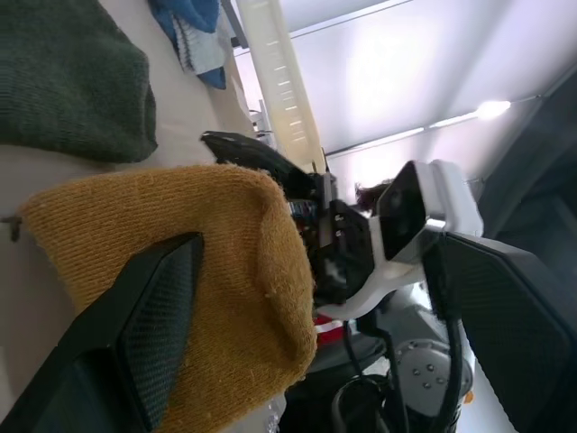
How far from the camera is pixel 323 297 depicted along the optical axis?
0.632 feet

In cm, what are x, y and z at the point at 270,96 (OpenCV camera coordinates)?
(-2.5, -15.9, 45.0)

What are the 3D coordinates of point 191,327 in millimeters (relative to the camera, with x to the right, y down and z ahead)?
(-29, 31, 103)

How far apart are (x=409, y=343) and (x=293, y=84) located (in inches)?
12.75

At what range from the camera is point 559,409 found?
0.059m

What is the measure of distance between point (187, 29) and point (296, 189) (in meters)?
0.235

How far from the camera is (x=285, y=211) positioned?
11.2 cm

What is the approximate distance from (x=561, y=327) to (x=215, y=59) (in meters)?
0.411

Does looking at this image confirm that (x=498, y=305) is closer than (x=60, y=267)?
Yes

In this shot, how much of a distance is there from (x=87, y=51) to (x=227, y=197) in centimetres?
11.3

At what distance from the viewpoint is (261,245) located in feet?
0.359

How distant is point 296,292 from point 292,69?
0.388 metres

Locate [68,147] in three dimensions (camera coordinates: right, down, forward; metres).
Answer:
(-0.083, -0.028, 0.132)

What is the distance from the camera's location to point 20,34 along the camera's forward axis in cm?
12.0

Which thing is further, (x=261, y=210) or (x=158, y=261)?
(x=261, y=210)

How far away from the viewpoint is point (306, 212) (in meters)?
0.205

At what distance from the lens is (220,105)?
1.579 feet

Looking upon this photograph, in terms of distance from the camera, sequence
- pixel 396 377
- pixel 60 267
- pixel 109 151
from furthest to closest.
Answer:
pixel 396 377 → pixel 109 151 → pixel 60 267

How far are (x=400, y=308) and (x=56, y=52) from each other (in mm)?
233

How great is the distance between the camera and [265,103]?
0.456 meters

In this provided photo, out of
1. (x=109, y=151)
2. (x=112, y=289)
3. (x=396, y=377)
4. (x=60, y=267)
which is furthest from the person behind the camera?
(x=396, y=377)

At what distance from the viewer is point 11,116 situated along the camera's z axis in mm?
103

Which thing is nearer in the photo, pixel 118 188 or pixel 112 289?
pixel 112 289
